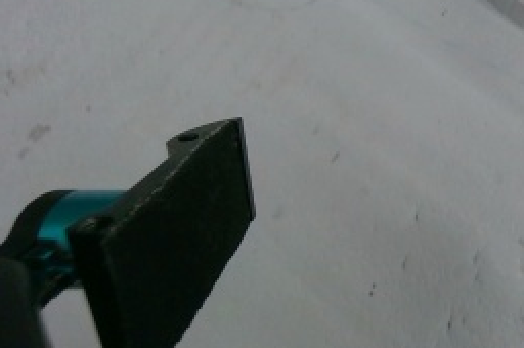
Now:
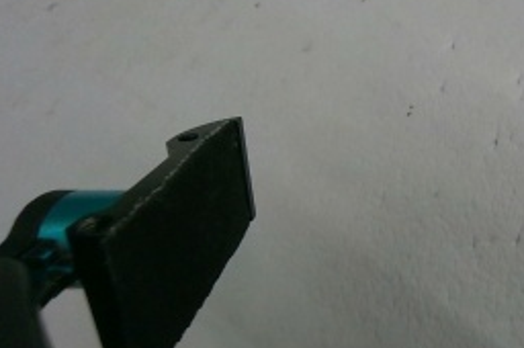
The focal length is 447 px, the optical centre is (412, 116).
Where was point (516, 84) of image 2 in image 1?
[472, 263]
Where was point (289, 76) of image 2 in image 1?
[259, 246]
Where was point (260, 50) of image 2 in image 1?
hidden
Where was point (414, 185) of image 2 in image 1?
out of view
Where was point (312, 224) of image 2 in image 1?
out of view
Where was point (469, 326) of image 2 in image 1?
out of view
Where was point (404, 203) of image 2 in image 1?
out of view
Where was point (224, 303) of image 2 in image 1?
out of view
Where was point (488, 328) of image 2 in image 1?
out of view
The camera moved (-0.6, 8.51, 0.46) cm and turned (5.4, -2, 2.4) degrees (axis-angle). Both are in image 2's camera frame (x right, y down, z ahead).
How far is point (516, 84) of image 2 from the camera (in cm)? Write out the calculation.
In image 1: (472, 263)
Lens distortion: small
Corrected for the turn = (472, 263) rotated by (-5.4, 2, -2.4) degrees = (498, 309)
Parallax in y = 309 - 84 = 225 px
Pixels from centre = 309 - 116 = 193 px
Depth = (focal length · move down - pixels from centre · move ahead) / parallax = (447 · 8.51 - 193 · 0.46) / 225 = (3803.97 - 88.78) / 225 = 3715.19 / 225 = 16.5 cm
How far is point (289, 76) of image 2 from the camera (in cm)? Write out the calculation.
In image 1: (259, 246)
Lens distortion: small
Corrected for the turn = (259, 246) rotated by (-5.4, 2, -2.4) degrees = (278, 298)
Parallax in y = 298 - 76 = 222 px
Pixels from centre = 298 - 116 = 182 px
Depth = (focal length · move down - pixels from centre · move ahead) / parallax = (447 · 8.51 - 182 · 0.46) / 222 = (3803.97 - 83.72) / 222 = 3720.25 / 222 = 16.8 cm
